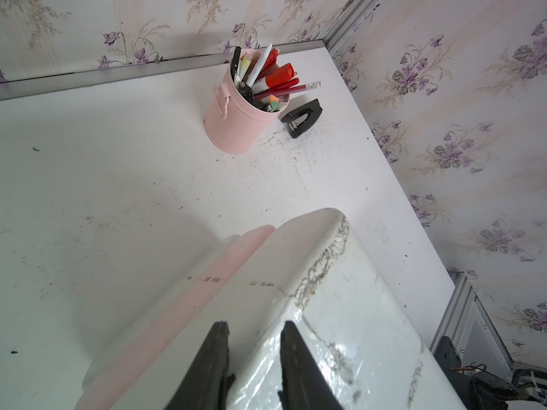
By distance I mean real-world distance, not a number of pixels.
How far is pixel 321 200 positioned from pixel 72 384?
1.428 feet

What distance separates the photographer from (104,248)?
262mm

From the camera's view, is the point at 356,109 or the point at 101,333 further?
the point at 356,109

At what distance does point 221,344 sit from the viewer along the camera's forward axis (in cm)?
8.0

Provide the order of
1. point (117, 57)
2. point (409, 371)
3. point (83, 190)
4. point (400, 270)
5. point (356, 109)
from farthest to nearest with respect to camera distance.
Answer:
point (356, 109) > point (400, 270) > point (117, 57) > point (83, 190) > point (409, 371)

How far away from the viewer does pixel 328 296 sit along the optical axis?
127mm

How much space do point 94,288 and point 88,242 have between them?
50 mm

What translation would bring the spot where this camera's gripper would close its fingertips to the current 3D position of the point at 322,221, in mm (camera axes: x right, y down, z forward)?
(38, -40, 55)

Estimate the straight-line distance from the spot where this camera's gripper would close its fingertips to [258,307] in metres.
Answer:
0.017

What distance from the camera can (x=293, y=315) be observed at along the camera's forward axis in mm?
111

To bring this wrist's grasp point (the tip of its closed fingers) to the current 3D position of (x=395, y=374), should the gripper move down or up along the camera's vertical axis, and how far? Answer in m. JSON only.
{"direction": "down", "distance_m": 0.047}

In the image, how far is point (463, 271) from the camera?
719 millimetres

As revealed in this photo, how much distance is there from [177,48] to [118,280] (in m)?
0.362

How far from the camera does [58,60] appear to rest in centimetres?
28.0

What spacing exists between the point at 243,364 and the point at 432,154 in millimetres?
728

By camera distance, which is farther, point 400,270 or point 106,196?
point 400,270

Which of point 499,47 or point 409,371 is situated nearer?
point 409,371

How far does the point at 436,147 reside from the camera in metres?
0.637

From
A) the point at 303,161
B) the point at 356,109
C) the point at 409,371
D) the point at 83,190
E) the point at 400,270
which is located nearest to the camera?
the point at 409,371

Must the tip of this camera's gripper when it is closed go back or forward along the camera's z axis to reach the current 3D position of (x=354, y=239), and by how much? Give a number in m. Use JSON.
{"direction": "forward", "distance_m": 0.054}

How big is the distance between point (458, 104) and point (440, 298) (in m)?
0.444

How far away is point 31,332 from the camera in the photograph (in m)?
0.213

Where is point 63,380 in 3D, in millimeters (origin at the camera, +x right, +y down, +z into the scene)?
(-214, 167, 218)

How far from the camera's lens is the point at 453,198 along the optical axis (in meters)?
0.658

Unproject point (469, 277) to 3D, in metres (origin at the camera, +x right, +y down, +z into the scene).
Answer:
(0.562, 0.195, 0.715)

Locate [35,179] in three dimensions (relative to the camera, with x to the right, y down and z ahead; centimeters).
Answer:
(-27.2, -2.7, 24.0)

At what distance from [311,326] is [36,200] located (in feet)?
1.036
